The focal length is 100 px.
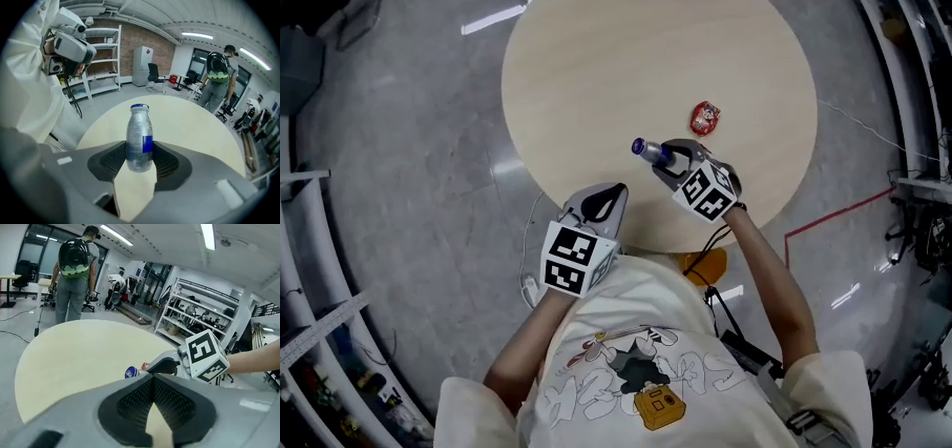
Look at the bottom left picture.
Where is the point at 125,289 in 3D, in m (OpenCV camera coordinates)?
(-0.822, -2.494, 4.914)

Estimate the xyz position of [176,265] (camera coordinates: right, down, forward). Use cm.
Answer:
(131.0, -265.4, 292.9)

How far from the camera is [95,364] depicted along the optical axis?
404 mm

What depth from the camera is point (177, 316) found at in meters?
3.357

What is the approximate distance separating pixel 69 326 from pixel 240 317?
10.887 ft

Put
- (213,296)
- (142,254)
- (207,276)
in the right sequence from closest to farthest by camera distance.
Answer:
(213,296) → (142,254) → (207,276)

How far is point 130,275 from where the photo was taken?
15.950ft

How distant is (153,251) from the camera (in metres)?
2.896

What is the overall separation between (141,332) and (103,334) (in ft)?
1.207

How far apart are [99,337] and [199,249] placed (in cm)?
315.1

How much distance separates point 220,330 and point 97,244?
5740mm

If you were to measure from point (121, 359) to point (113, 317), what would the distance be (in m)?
2.878

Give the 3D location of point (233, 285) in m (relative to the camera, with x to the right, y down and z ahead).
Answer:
(6.040, -3.230, 4.133)

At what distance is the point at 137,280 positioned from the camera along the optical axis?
16.588 feet

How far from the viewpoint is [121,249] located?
3559 millimetres

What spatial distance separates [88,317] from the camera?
2.581 m

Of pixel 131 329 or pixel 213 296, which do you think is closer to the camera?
pixel 131 329

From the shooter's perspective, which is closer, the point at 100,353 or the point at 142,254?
the point at 100,353

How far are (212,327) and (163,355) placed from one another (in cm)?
253.2

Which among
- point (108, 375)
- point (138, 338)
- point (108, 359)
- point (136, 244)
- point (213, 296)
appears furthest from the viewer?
point (136, 244)

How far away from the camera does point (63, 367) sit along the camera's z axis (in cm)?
32.5

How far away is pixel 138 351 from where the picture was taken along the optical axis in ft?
2.031

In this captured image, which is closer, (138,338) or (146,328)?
(138,338)
